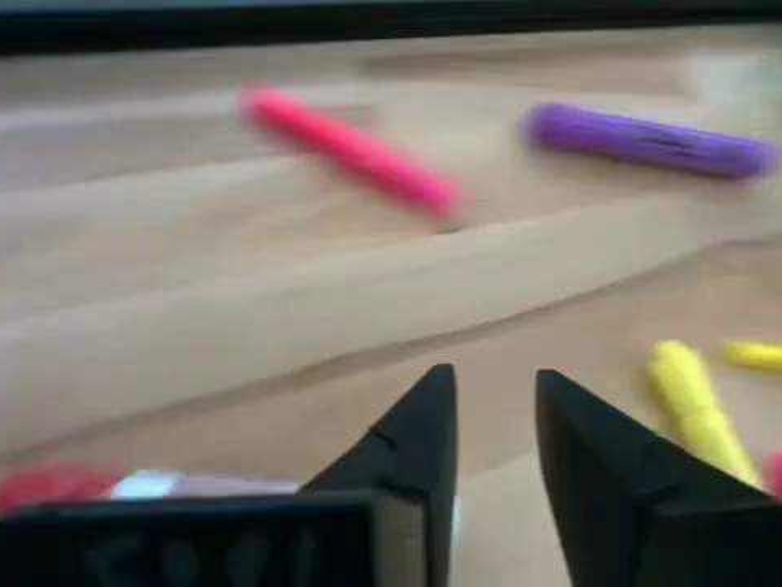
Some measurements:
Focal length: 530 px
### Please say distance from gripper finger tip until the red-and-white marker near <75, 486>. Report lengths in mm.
Approximately 122 mm.

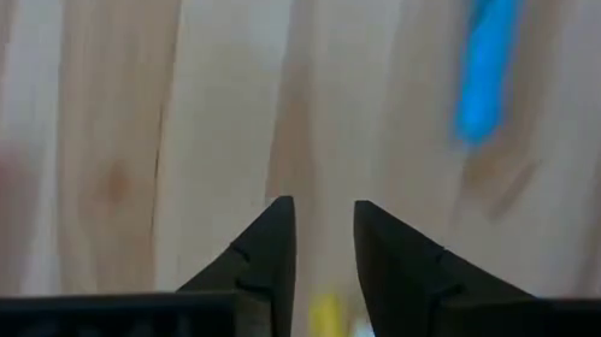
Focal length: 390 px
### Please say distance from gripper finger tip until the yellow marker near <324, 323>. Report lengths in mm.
Approximately 102 mm.

